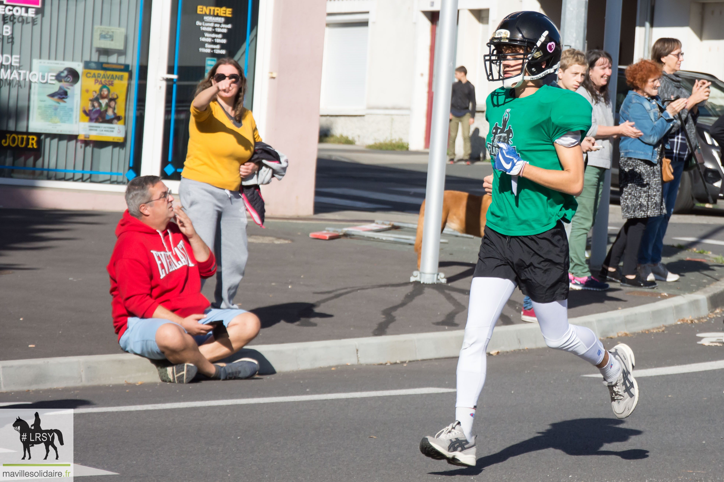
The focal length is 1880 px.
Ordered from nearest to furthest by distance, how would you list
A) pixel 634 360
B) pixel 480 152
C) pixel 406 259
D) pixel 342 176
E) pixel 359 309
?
pixel 634 360 → pixel 359 309 → pixel 406 259 → pixel 342 176 → pixel 480 152

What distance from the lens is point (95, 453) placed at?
8.32m

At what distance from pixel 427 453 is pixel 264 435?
153 centimetres

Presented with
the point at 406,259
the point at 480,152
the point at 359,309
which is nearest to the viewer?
the point at 359,309

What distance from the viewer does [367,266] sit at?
1881cm

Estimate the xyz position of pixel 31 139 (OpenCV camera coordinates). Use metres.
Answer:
(-4.25, -1.31, 24.11)

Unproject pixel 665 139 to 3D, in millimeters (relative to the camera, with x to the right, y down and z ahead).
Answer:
(2779, -934, 17156)

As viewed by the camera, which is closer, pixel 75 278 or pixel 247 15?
pixel 75 278

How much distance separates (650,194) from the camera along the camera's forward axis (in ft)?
56.0

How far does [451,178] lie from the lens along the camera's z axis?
3834 cm

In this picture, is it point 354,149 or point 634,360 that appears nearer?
point 634,360

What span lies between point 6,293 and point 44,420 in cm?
553

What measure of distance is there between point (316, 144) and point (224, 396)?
14912 mm

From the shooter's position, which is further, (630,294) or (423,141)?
(423,141)

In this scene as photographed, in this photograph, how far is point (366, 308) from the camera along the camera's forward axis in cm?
1516

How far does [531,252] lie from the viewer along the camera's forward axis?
818 centimetres

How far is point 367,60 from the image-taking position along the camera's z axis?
63.1m

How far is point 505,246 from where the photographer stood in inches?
324

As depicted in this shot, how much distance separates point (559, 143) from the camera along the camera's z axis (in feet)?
26.4

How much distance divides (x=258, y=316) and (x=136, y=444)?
5704 millimetres

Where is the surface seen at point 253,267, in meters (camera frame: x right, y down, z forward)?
(-1.05, 0.25, 18.17)

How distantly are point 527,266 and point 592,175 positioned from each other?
8364 mm

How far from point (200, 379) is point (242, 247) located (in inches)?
64.2
